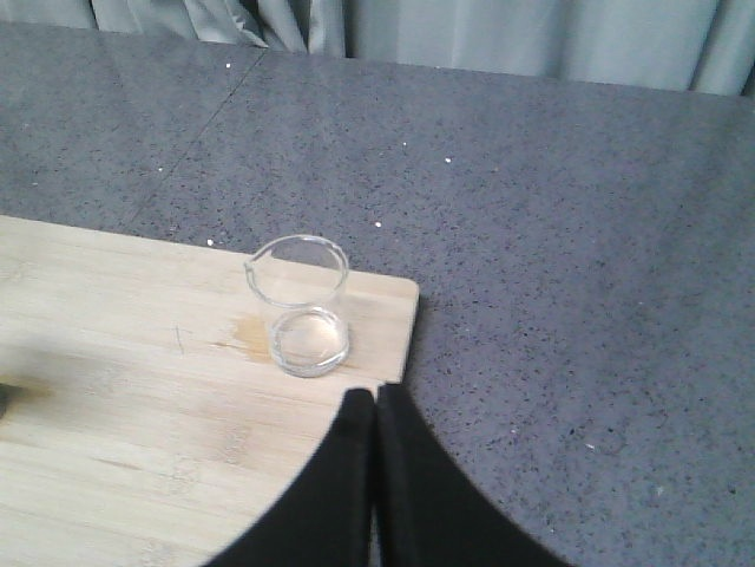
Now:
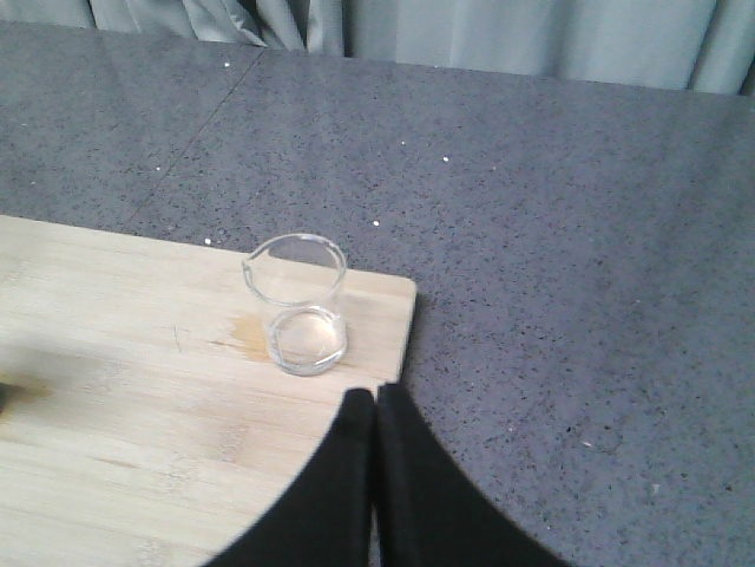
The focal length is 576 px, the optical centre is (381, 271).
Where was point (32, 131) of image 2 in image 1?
[33, 132]
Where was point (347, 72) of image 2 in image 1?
[349, 73]
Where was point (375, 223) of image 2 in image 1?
[377, 225]
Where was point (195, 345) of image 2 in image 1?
[197, 346]
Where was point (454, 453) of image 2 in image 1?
[457, 455]
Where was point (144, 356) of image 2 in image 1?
[146, 357]
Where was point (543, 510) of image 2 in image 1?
[546, 513]
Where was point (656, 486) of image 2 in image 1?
[660, 488]
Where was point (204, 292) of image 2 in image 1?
[206, 293]
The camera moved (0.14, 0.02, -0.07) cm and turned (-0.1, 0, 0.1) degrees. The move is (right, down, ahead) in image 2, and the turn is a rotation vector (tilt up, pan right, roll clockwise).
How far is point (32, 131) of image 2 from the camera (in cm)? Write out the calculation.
Same point in image 1: (33, 132)
Lens distortion: small
Corrected for the turn = (33, 132) rotated by (0.1, 0, -0.1) degrees = (33, 132)
Parallax in x = 33 - 32 = 1 px, too small to triangulate
Depth by eye ≈ 50.1 cm
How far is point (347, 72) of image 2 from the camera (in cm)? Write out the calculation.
Same point in image 1: (349, 73)
Lens distortion: small
Corrected for the turn = (349, 73) rotated by (0.1, 0, -0.1) degrees = (349, 72)
Parallax in x = 349 - 347 = 2 px, too small to triangulate
Depth by eye ≈ 58.7 cm
